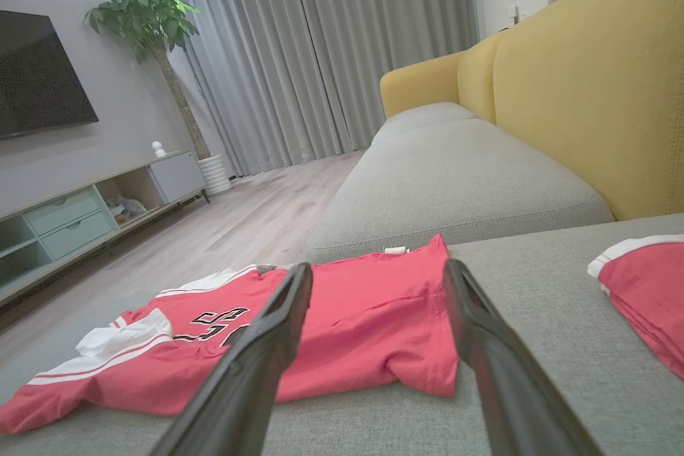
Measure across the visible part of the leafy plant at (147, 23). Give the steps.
Physical size ≈ 73.6 cm
Opposite edges: (89, 23), (190, 23)
Size in the image = 190 − 89 = 101 px
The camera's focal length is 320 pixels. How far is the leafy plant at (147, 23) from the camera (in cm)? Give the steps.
Distance = focal length × physical size / size in the image = 320 × 73.6 / 101 = 233.2 cm
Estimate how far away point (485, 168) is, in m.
0.686
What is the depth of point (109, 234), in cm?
198.9
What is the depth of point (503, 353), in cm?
7.2
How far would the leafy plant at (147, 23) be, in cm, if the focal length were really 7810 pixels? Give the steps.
Distance = focal length × physical size / size in the image = 7810 × 73.6 / 101 = 5691.2 cm
